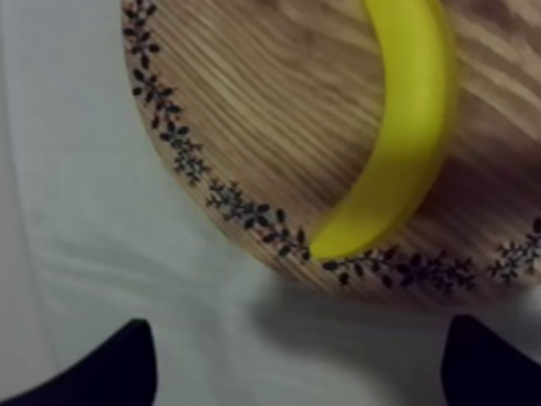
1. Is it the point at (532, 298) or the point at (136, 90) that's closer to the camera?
the point at (532, 298)
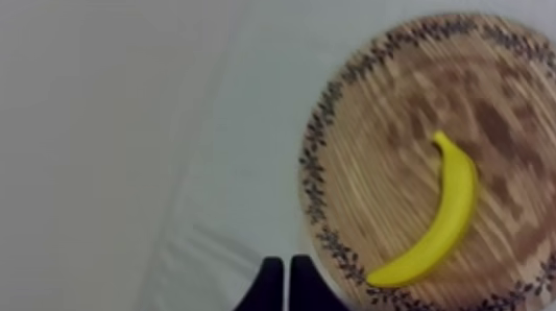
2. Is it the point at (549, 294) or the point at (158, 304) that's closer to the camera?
the point at (549, 294)
